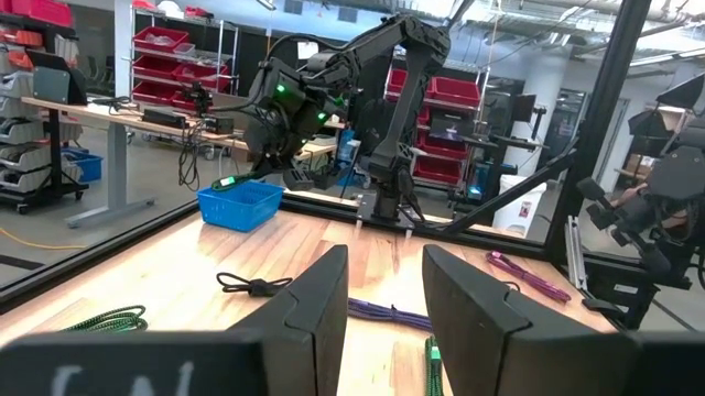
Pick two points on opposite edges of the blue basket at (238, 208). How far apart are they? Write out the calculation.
True size: about 14.7 cm
Edge pixels: (201, 206), (278, 206)
Size in pixels = 278 - 201 = 77 px
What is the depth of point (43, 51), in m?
2.268
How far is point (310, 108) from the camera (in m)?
0.573
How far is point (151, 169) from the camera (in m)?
3.755
